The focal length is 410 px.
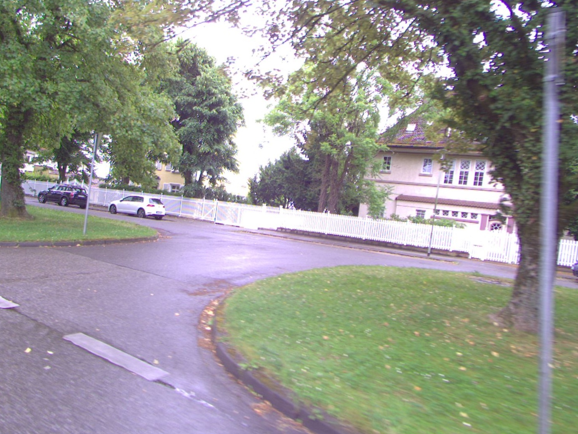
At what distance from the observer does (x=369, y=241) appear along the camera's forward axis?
24.4m

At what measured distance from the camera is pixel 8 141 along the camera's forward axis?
13340mm

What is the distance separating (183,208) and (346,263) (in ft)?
66.8

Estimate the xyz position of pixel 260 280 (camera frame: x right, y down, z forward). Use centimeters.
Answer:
(-63, 134, 898)

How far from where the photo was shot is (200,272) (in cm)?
904

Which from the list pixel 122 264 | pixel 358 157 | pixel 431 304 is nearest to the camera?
pixel 431 304

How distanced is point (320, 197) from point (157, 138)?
887 inches

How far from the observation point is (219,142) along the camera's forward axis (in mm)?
31091

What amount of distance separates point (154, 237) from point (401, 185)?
21.5m

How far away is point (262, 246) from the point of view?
15530mm

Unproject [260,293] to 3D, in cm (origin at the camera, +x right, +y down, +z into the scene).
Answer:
(-49, 126, 705)

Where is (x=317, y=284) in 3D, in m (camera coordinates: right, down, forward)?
(0.58, 1.33, 8.43)

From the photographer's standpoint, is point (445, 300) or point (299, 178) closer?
point (445, 300)

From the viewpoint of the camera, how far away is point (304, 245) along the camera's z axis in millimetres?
18727

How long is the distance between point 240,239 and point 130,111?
6772 mm

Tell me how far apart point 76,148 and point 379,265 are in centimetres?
3652

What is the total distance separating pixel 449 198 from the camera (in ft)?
97.5

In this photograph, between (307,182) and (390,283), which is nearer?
(390,283)

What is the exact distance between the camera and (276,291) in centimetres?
733

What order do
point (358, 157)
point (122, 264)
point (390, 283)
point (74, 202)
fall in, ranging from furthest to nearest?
point (74, 202) → point (358, 157) → point (390, 283) → point (122, 264)

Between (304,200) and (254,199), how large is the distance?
9.89m

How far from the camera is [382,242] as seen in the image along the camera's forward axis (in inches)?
950

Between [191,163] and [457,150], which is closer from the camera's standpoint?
[457,150]
